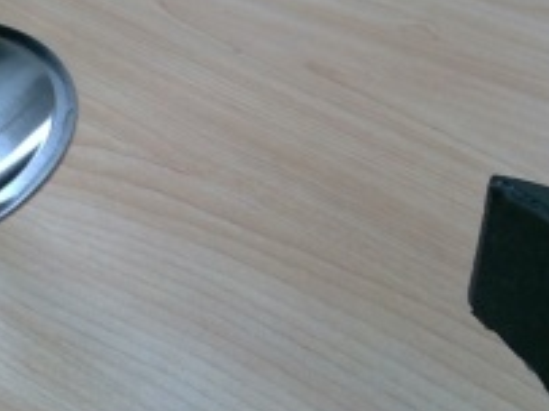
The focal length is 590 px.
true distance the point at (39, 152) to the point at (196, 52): 9.9 centimetres.
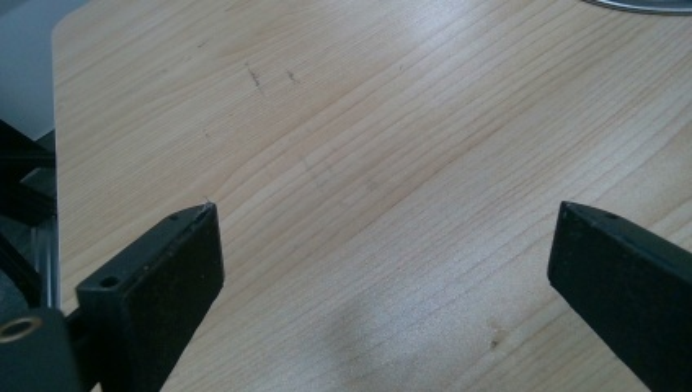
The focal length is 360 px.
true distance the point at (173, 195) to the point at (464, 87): 16.9 centimetres.
